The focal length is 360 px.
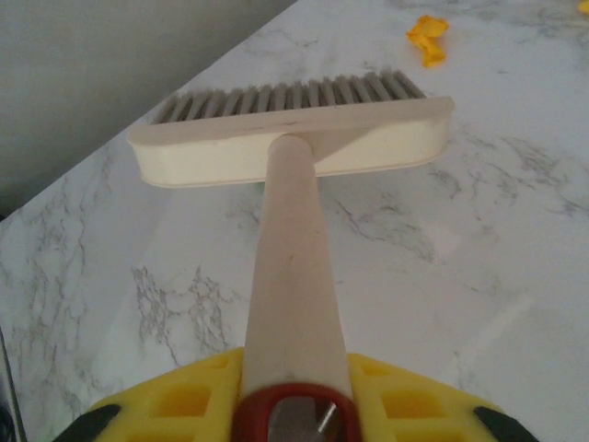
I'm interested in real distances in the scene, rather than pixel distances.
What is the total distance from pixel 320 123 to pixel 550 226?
6.11 inches

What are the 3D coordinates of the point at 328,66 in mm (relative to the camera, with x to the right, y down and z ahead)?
(31, -146, 335)

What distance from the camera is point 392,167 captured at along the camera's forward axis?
17.8cm

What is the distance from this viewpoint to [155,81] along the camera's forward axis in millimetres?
411

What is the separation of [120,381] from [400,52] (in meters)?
0.339

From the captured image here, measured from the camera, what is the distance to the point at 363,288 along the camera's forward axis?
22.4 centimetres

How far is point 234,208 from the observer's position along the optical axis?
28.1 centimetres

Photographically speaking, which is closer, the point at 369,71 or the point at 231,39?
the point at 369,71

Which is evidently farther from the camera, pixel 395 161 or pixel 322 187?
pixel 322 187

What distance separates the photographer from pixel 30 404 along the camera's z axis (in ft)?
0.804

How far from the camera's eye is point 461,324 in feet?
0.652

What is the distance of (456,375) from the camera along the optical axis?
18.8 cm

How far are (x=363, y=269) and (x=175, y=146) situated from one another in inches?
5.27

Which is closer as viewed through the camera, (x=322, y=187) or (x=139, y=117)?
(x=322, y=187)

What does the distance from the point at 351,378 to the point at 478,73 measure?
290 millimetres

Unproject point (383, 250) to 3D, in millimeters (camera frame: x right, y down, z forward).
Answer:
(57, 17, 232)

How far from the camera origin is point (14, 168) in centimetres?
38.3

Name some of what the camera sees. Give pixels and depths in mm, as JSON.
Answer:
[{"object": "brush", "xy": [294, 138], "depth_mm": 158}]
